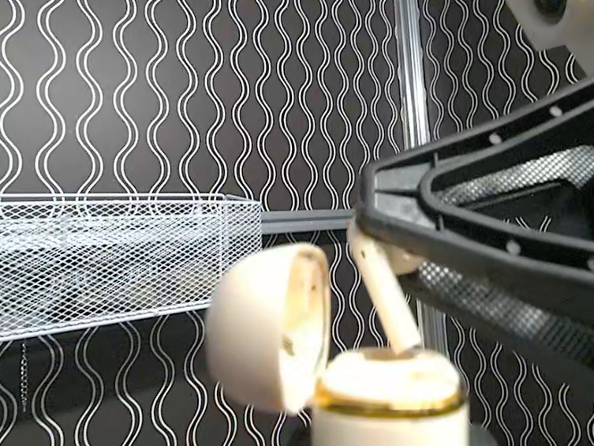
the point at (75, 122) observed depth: 27 in
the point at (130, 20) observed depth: 29 in
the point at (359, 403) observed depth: 3 in
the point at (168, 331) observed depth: 29 in
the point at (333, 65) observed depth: 37 in
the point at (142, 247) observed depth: 22 in
